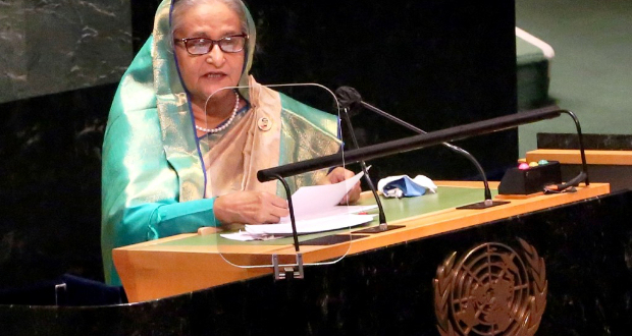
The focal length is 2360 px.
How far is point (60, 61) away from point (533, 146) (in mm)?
3484

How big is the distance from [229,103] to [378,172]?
17.4 feet

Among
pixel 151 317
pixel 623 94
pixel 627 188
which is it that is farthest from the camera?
pixel 623 94

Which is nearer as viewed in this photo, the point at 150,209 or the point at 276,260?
the point at 276,260

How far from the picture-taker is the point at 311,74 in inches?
437

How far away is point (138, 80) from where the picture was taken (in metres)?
7.71

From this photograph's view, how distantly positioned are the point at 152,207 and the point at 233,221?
1.03 m

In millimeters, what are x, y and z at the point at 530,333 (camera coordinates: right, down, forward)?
(575, 444, 6324)

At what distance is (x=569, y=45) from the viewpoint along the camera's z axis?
12555 millimetres

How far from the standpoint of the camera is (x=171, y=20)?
7410 millimetres

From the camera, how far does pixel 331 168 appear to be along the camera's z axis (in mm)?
5980

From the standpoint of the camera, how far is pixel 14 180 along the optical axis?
9594 millimetres

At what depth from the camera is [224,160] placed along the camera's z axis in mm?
6430

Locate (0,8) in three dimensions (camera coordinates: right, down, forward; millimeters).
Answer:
(-1260, -637, 9430)

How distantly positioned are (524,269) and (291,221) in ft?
3.01

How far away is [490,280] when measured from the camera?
241 inches

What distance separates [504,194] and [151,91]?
1.34 m

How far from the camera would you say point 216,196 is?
6367mm

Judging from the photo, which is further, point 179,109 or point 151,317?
point 179,109

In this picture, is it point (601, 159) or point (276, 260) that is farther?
point (601, 159)

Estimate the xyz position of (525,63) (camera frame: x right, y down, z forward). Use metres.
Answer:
(1.10, -0.55, 12.45)

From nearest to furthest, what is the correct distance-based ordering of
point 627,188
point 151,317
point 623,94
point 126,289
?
point 151,317, point 126,289, point 627,188, point 623,94

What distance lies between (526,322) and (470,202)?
0.67 m
